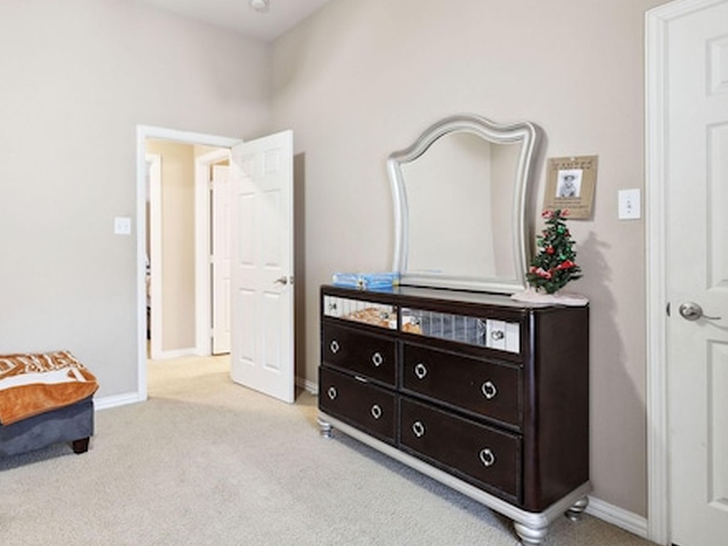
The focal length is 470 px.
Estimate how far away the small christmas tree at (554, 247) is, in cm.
201.4
